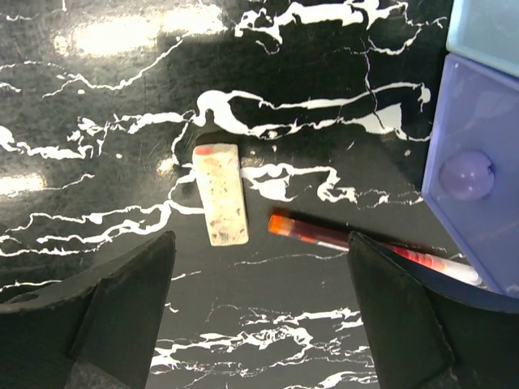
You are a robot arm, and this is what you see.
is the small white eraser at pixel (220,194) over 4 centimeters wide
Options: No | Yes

No

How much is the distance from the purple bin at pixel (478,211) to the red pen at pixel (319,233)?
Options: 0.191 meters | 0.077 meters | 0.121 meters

0.077 meters

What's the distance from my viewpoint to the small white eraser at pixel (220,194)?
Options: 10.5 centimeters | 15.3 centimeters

15.3 centimeters

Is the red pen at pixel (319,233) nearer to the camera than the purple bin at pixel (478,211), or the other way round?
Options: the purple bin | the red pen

the purple bin

